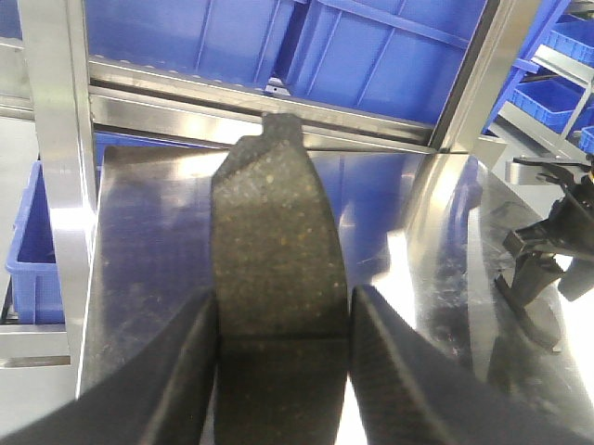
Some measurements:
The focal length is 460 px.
estimated depth of the point at (448, 301): 19 inches.
measured depth of the point at (431, 174): 29 inches.
camera range to the point at (324, 403): 4 inches.
depth to the point at (195, 354): 3 inches.
the point at (520, 17) depth value: 27 inches.
the point at (324, 403) / the point at (431, 174) distance: 26 inches.
the point at (396, 61) depth value: 31 inches.
